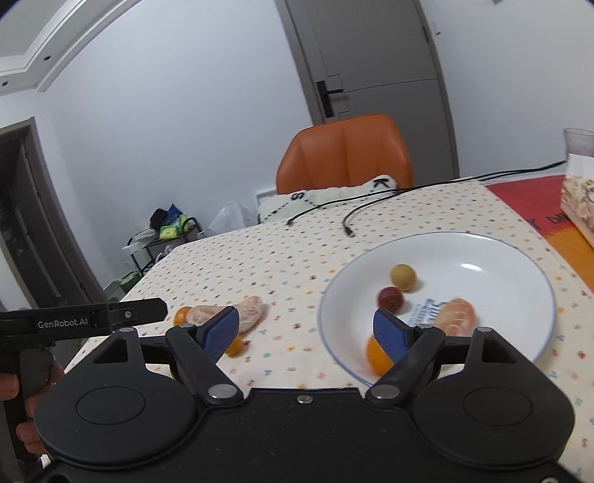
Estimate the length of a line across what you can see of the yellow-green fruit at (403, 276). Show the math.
Real size: about 2.8 cm
Endpoints: (391, 269), (415, 284)
Apparent size = sqrt((415 - 391)^2 + (284 - 269)^2) = 28 px
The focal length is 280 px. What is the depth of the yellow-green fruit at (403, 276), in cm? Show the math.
Distance = focal length * real size / apparent size = 280 * 2.8 / 28 = 28.0 cm
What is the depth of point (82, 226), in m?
2.095
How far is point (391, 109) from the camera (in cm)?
148.7
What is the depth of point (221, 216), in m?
1.664
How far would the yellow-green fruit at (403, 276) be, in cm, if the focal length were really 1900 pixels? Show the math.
Distance = focal length * real size / apparent size = 1900 * 2.8 / 28 = 190.0 cm
